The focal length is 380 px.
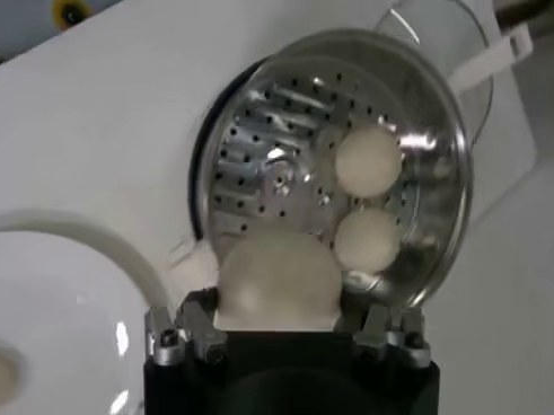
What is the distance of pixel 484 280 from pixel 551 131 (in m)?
0.498

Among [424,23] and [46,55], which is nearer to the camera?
[46,55]

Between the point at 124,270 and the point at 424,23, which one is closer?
the point at 124,270

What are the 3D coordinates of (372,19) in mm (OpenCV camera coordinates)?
(151, -297, 600)

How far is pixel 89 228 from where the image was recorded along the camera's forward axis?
1.512 ft

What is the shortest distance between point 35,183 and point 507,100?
81.1 cm

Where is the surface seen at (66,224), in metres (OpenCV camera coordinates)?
(-0.261, 0.022, 0.450)

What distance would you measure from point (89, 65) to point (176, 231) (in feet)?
0.763

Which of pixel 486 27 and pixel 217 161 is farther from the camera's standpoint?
pixel 486 27

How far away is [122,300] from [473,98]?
2.229 ft

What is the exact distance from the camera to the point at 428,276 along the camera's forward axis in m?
0.412

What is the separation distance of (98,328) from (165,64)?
0.353 metres

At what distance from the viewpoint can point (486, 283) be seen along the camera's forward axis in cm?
60.1

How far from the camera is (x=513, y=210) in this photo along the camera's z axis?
2.367 feet

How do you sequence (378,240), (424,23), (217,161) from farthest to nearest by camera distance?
(424,23) > (378,240) > (217,161)

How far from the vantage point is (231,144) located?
0.368 meters

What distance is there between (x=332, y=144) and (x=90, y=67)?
1.004 ft

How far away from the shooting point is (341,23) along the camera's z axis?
1.896 ft

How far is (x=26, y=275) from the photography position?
0.433m

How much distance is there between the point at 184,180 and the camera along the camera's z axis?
50.4cm

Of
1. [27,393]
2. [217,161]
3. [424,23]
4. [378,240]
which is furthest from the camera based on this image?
[424,23]

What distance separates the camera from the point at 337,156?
41.1cm

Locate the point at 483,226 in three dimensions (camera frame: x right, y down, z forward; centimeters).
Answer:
(39.3, 3.6, 72.6)
